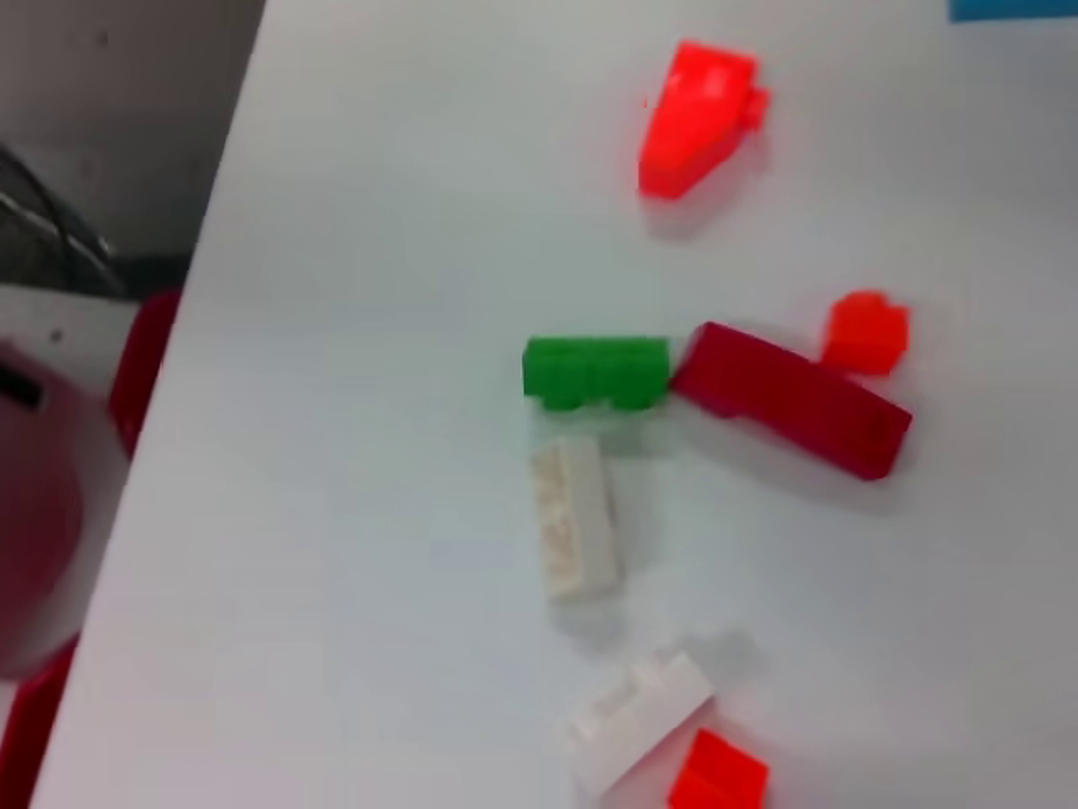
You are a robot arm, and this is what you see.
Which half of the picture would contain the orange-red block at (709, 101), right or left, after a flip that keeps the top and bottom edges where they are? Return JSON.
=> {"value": "left"}
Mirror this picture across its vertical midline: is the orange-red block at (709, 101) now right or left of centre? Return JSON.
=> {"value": "left"}
